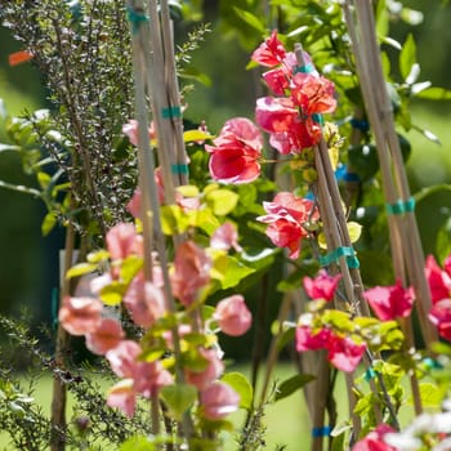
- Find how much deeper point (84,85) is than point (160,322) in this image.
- 1.5 ft.
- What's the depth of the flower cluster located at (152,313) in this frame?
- 5.5 ft.
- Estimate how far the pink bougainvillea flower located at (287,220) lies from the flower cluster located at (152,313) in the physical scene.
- 1.3 ft.
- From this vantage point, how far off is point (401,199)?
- 5.8 ft.
